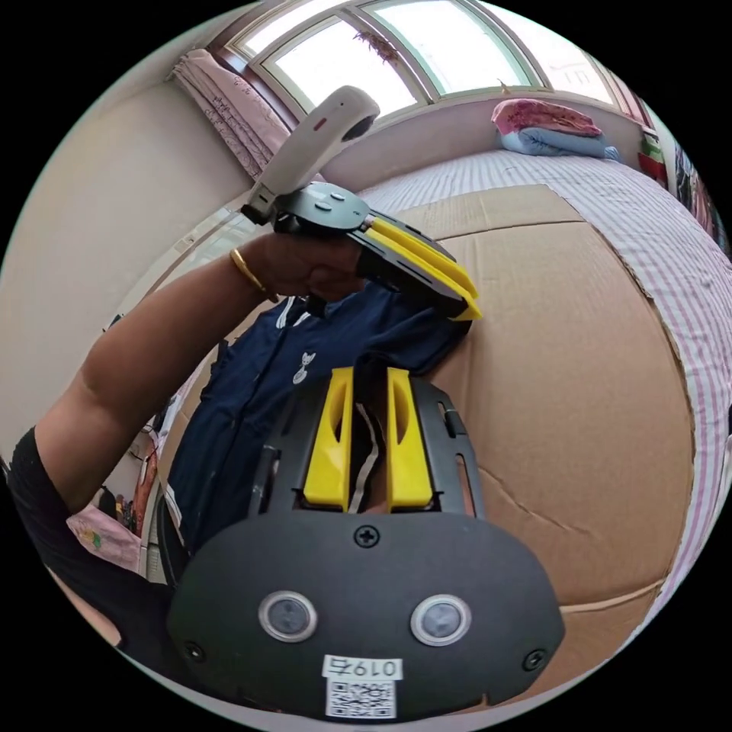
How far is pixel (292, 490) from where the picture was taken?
6.0 centimeters.
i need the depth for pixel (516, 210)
32.7 centimeters.
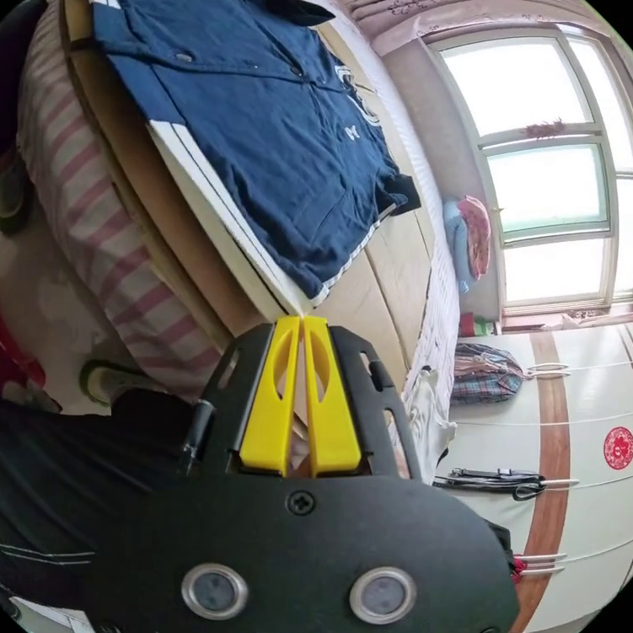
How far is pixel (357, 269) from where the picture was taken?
39.8 centimeters.
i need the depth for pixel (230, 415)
6.8 centimeters.
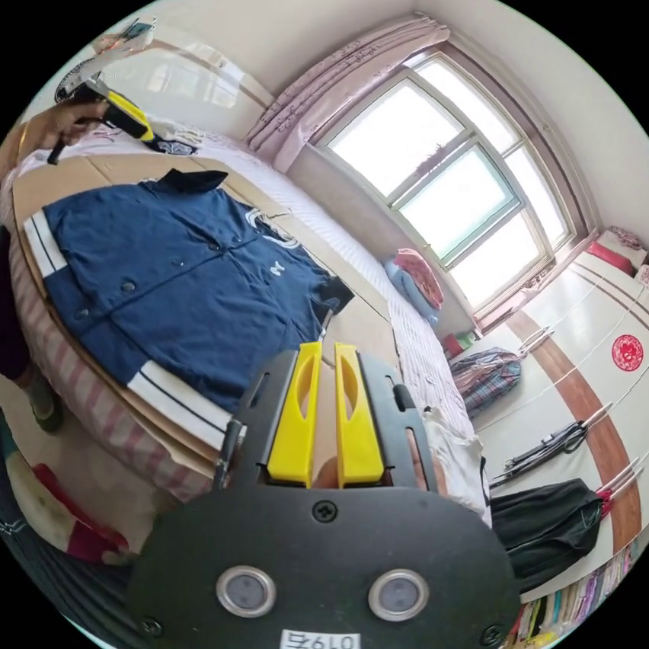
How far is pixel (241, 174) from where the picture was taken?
105.7 centimeters.
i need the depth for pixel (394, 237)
234.7 centimeters.
